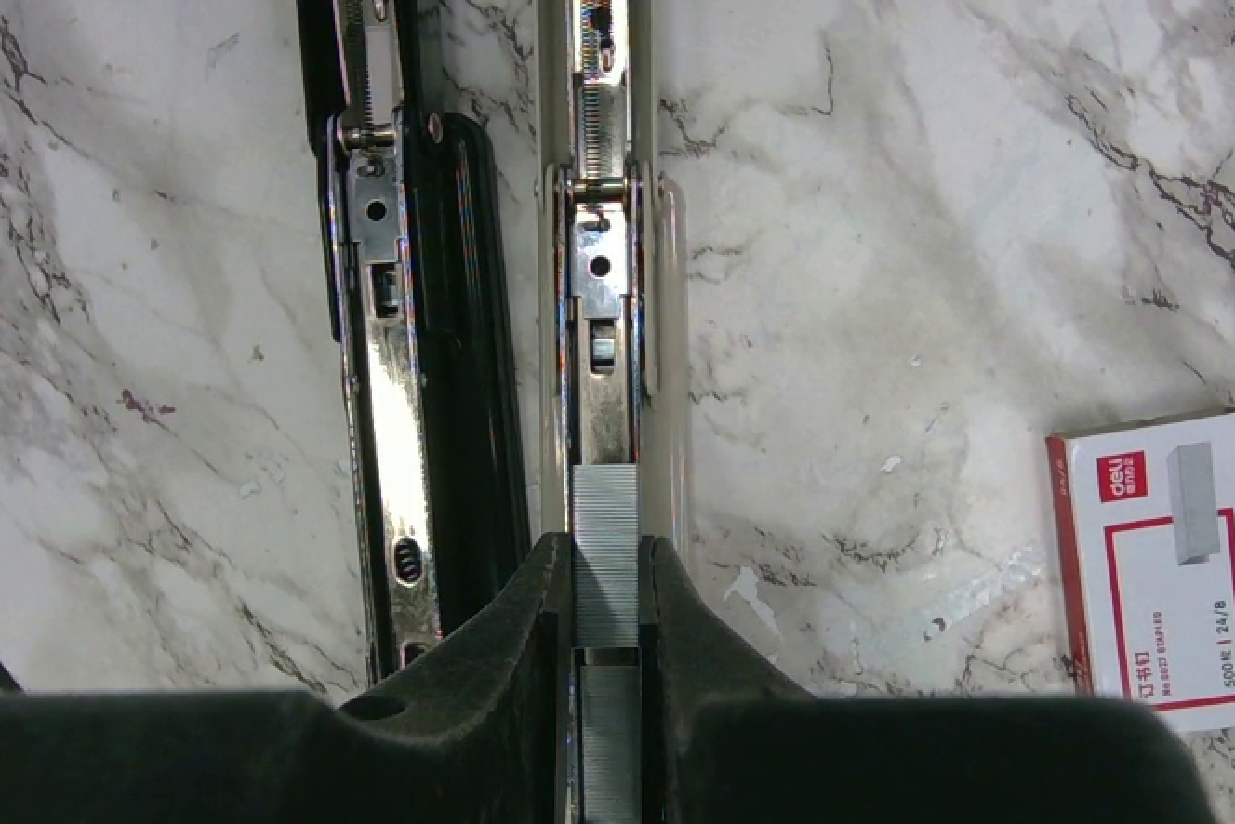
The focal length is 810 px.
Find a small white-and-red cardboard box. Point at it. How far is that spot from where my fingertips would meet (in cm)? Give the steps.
Where the fingertips would meet: at (614, 553), depth ≈ 14.9 cm
Small white-and-red cardboard box: at (1155, 478), depth ≈ 17.0 cm
Ahead = object depth - fingertip depth = 17.0 - 14.9 = 2.1 cm
Right of the fingertips ≈ 11.4 cm
Down from the fingertips ≈ -1.3 cm
Distance = √(ahead² + right² + down²) = √(2.1² + 11.4² + (-1.3)²) = 11.7 cm
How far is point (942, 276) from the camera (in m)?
0.179
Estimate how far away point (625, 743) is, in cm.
15.9
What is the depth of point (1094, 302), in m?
0.177
